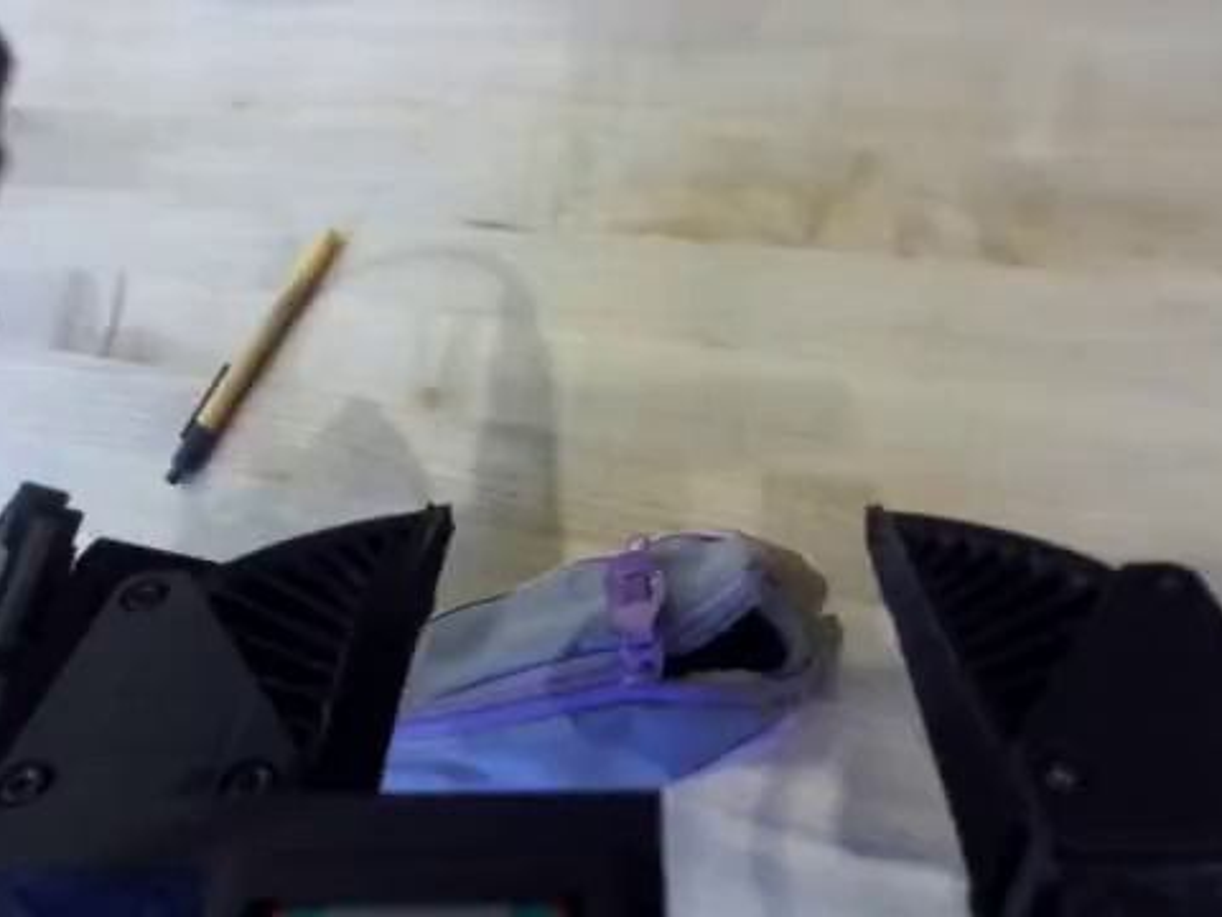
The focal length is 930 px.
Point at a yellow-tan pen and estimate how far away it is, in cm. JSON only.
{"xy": [260, 355], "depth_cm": 45.5}
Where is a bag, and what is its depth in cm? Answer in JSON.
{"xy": [586, 676], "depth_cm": 28.6}
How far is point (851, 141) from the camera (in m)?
0.385
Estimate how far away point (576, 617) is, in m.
0.304
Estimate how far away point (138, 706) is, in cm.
11.8
